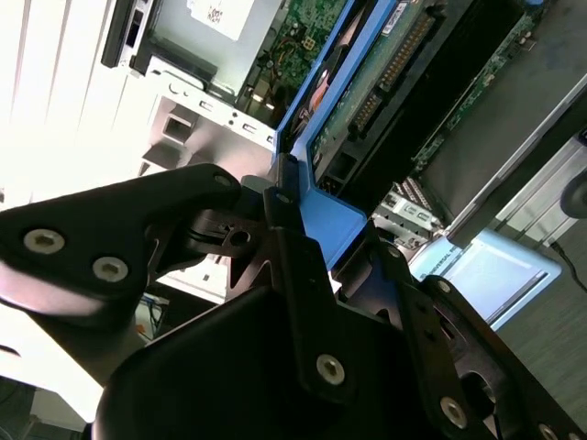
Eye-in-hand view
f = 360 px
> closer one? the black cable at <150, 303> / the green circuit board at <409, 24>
The green circuit board
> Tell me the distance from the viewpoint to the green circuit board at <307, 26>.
15.5 inches
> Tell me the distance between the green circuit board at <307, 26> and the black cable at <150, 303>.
55.2 inches
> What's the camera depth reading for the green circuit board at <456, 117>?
17.6 inches
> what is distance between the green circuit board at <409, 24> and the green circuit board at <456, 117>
14.8 inches
